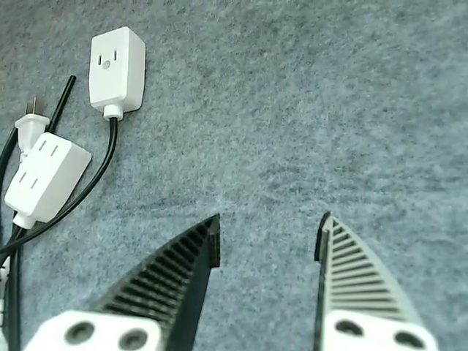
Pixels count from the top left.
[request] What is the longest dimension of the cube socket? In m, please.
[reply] 0.057
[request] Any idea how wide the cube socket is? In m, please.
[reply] 0.033
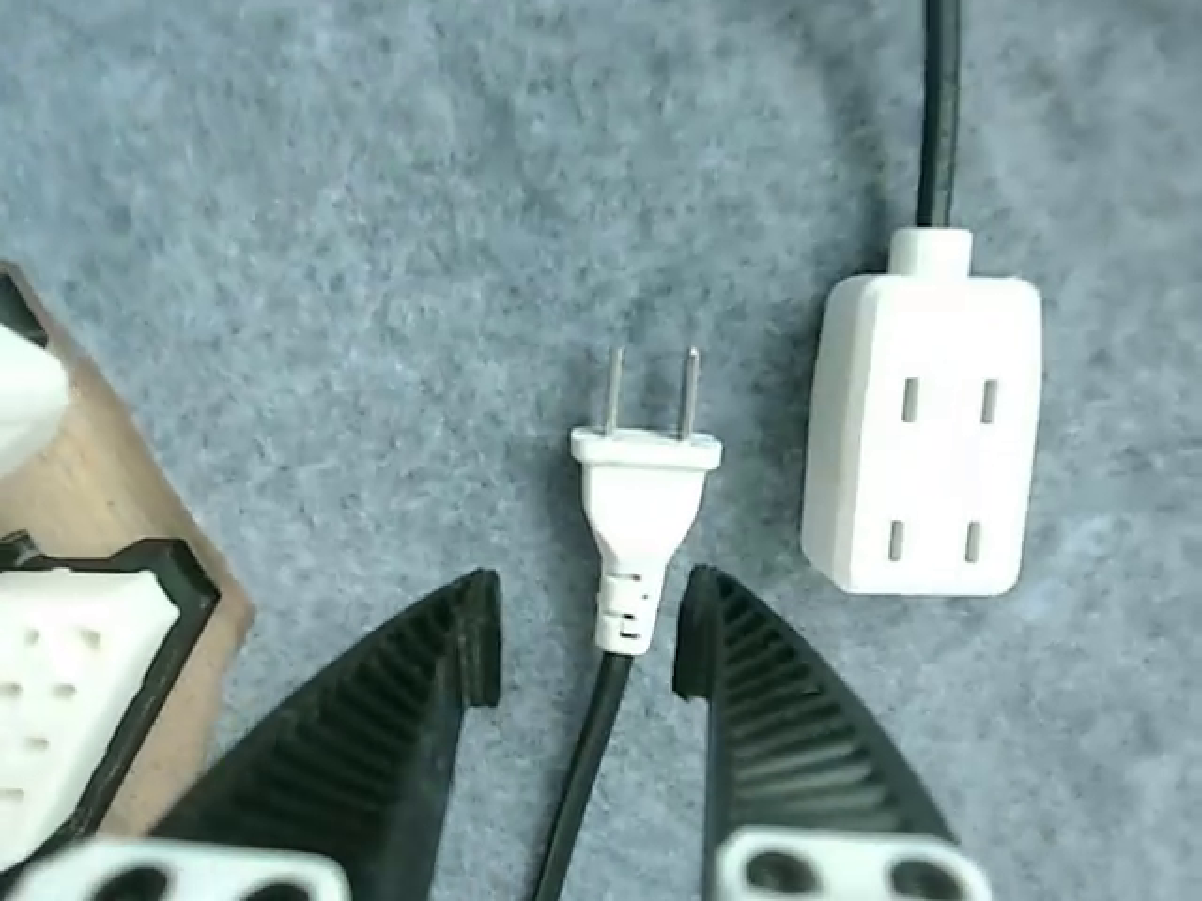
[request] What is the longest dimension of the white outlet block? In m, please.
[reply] 0.060
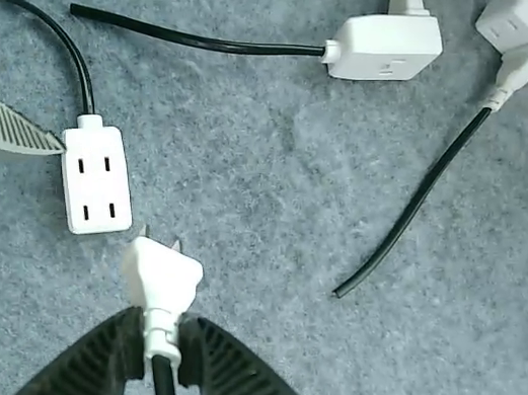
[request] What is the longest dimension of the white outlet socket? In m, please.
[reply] 0.059
